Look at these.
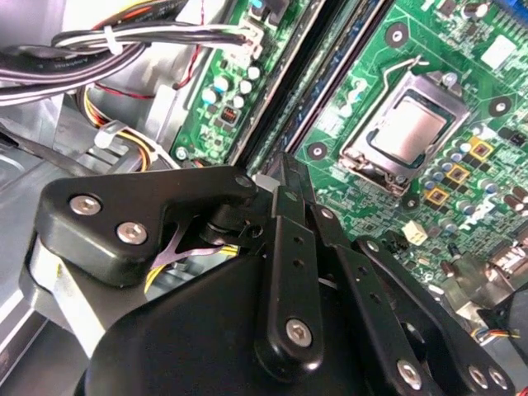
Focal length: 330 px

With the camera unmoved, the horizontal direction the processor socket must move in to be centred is left.
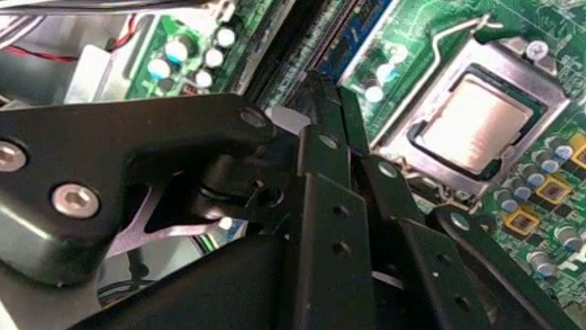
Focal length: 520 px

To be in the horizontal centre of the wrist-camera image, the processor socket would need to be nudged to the left.
